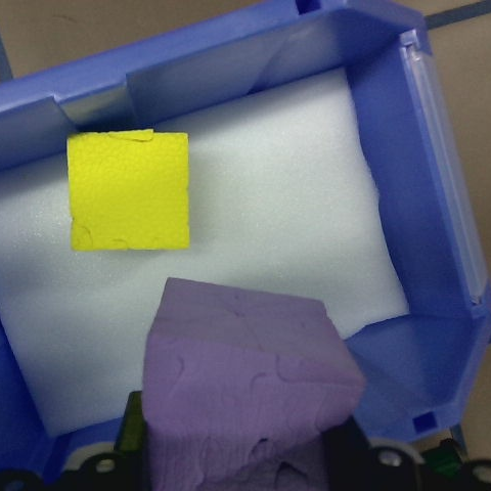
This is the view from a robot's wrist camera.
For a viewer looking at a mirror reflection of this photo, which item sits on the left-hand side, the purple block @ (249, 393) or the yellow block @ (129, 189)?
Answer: the purple block
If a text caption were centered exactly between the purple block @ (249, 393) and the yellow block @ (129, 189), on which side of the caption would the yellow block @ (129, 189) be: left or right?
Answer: left
